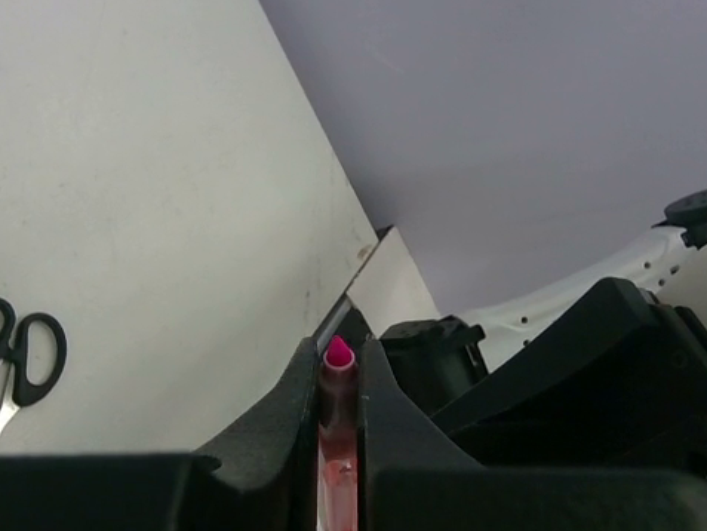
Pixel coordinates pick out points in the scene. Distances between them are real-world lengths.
The estimated distance from the spot at pixel 223,101 to the spot at pixel 698,241 is 43 cm.
From the lens, the spot at pixel 506,217 is about 72 cm away.
Measured in 3D, the distance from the spot at pixel 257,193 to the spot at pixel 506,217 is 33 cm.
Of the spot at pixel 698,241 and the spot at pixel 332,98, the lower depth value goes to the spot at pixel 698,241.
Looking through the camera, the spot at pixel 685,331 is about 16 cm away.
